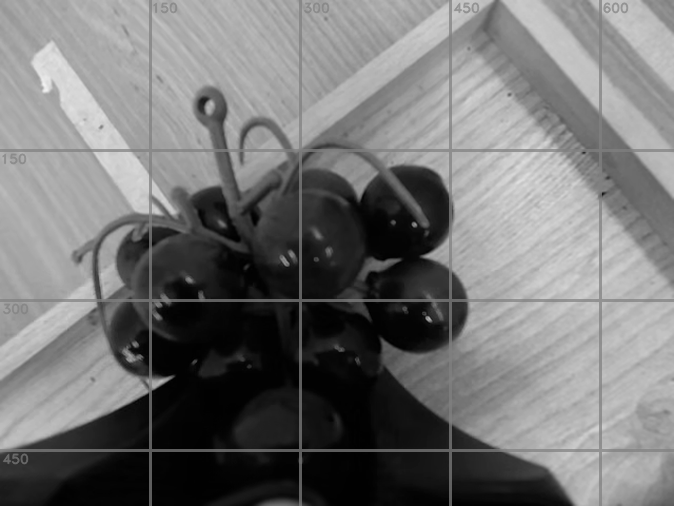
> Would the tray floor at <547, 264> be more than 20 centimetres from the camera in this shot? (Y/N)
N
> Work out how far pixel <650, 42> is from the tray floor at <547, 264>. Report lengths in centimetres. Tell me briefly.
8 centimetres
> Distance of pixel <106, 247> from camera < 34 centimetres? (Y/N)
Y
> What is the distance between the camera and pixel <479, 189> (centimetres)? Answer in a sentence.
It's about 12 centimetres away.
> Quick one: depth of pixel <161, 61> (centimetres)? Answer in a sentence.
Its depth is about 15 centimetres.
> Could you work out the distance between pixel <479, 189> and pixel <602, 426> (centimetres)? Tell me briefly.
Roughly 8 centimetres in a straight line.
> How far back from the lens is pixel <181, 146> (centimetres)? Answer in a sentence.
Its depth is about 14 centimetres.
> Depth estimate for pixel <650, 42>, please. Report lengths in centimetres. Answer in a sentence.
It's about 13 centimetres away.
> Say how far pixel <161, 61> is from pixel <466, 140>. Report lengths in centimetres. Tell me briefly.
~11 centimetres
